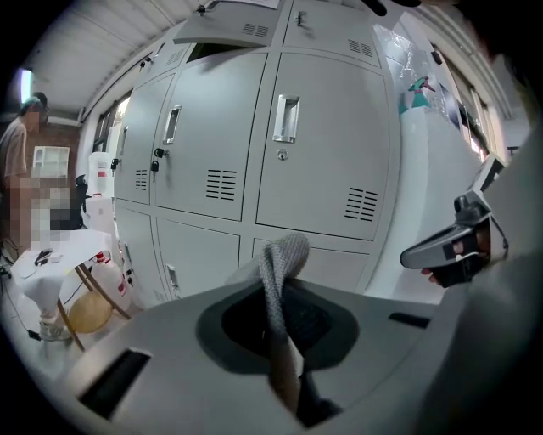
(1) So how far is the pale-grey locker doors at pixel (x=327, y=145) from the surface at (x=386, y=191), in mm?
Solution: Around 159 mm.
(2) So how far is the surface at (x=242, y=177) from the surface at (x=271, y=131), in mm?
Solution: Around 108 mm.
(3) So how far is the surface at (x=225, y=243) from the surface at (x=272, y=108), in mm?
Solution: Around 299 mm.
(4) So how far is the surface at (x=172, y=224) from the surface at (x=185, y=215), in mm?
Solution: Around 55 mm.
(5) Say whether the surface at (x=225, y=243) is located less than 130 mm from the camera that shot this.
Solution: No.
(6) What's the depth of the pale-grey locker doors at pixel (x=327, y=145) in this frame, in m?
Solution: Around 0.213 m.
